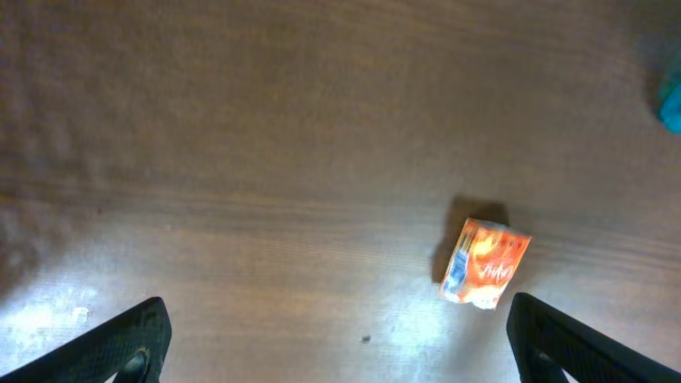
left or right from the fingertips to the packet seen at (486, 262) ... right
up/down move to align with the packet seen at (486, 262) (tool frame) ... down 11 centimetres
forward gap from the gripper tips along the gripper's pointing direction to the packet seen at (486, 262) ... 16 centimetres
